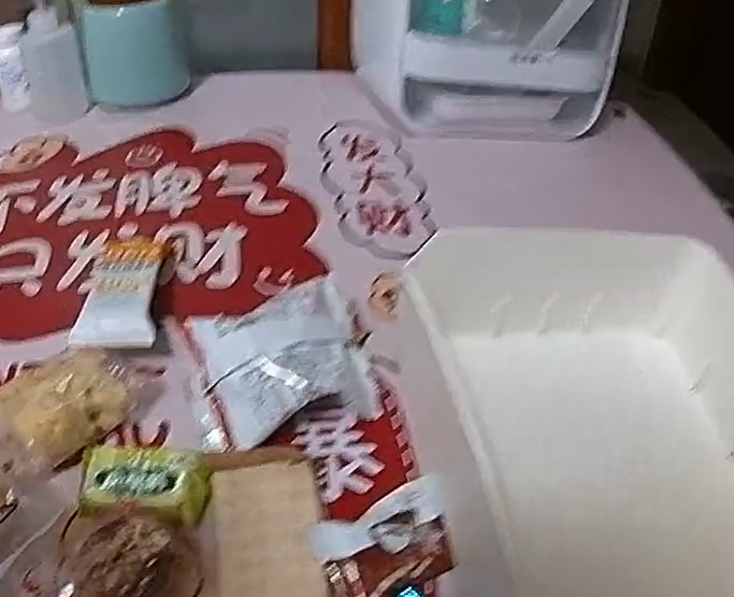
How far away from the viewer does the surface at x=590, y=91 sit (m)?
0.661
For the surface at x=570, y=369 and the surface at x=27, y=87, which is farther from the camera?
surface at x=27, y=87
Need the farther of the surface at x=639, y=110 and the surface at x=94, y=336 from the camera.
surface at x=639, y=110
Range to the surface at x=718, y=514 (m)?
0.367
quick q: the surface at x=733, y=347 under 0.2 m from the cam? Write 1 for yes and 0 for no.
0
